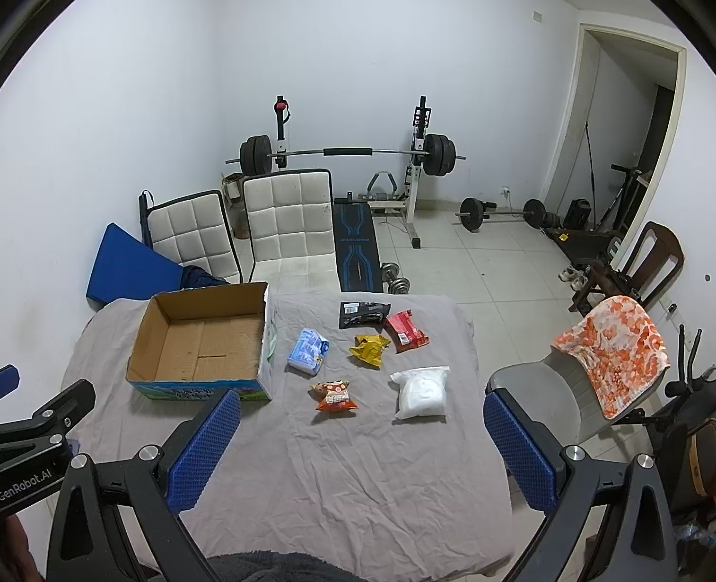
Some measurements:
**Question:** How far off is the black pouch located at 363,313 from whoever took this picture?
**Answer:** about 0.717 m

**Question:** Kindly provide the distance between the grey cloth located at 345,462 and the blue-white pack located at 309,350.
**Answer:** about 0.255 m

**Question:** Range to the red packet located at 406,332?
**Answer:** about 0.667 m

